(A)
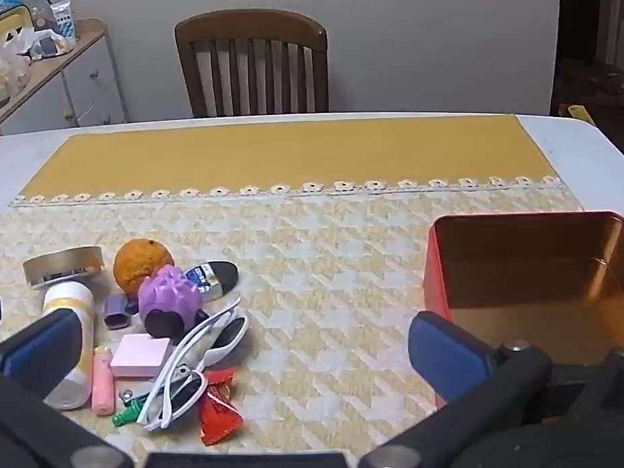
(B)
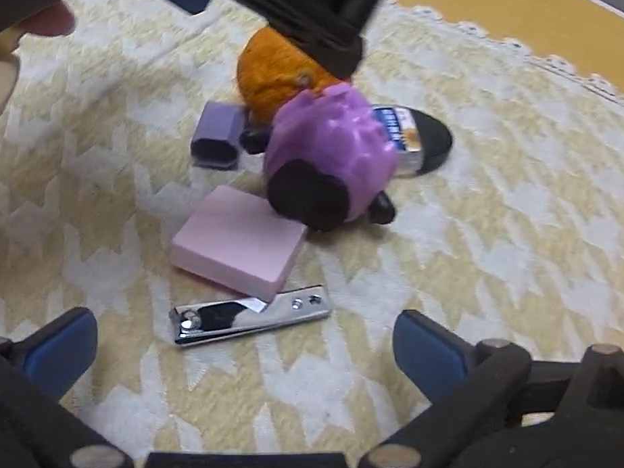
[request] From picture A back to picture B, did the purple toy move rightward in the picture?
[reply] Yes
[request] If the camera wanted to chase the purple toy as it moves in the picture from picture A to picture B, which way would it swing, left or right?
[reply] Right
